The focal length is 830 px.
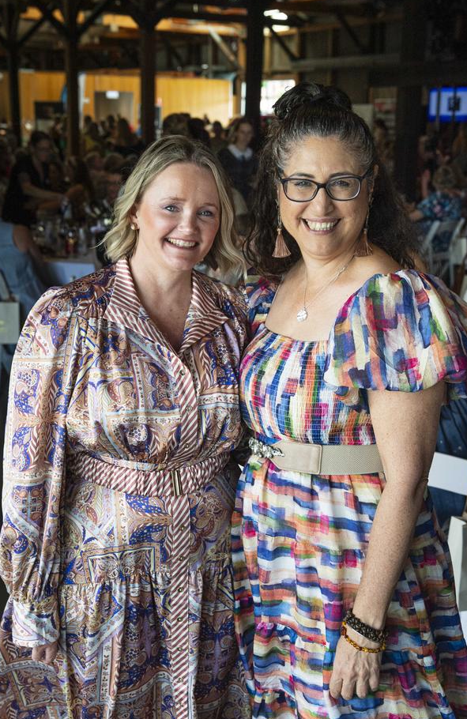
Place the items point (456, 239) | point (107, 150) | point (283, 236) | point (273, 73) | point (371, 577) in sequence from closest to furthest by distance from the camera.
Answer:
1. point (371, 577)
2. point (283, 236)
3. point (456, 239)
4. point (107, 150)
5. point (273, 73)

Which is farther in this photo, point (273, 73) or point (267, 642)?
point (273, 73)

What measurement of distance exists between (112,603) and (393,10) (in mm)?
16464

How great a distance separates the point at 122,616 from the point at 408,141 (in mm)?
8336

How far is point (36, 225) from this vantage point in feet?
20.5

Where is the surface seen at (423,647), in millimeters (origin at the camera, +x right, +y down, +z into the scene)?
(362, 548, 1588)

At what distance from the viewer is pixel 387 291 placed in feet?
4.74

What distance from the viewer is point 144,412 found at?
1.59 meters

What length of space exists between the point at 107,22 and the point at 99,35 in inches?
36.2

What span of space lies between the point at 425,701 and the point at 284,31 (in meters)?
19.6

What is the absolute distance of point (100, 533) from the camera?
5.38 ft

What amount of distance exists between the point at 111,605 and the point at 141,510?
0.20m

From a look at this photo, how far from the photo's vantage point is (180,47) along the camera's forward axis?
23392 mm

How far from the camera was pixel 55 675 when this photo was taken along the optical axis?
1.73 m

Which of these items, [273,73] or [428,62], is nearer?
[428,62]

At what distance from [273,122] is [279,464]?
0.70 meters

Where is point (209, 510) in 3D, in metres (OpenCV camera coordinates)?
(-0.05, 0.31, 1.70)

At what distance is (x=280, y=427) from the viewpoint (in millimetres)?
1595

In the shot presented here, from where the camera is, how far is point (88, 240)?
5931 mm

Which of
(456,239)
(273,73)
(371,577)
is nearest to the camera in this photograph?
(371,577)

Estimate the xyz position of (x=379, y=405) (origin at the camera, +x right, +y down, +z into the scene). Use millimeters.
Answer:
(258, 82, 1469)

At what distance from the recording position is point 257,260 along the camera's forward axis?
1.94m

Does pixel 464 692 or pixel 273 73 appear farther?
pixel 273 73
